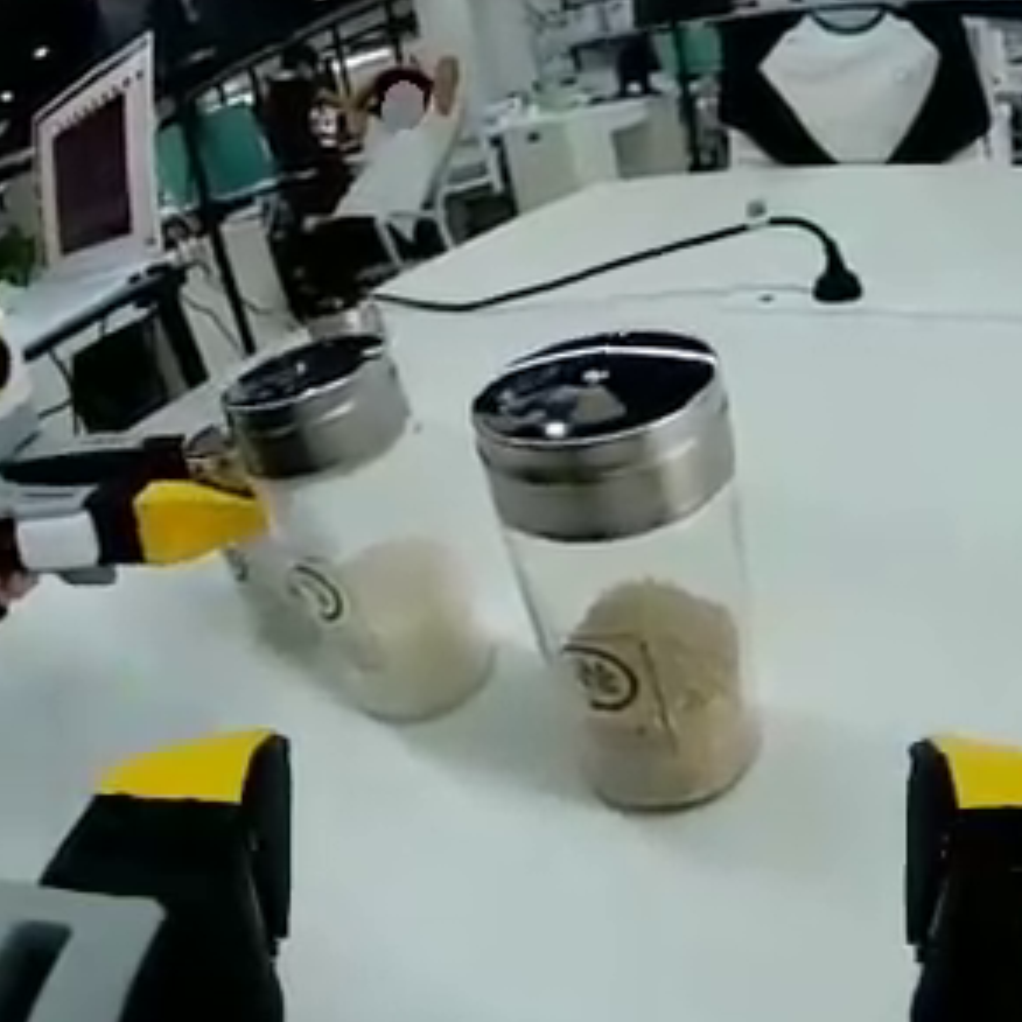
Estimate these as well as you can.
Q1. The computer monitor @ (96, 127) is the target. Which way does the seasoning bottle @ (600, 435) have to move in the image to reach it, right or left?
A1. left

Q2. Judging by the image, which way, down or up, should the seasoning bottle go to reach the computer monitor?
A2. up

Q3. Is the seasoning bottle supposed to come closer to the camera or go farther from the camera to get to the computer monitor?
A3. farther

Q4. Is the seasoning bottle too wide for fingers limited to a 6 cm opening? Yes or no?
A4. no

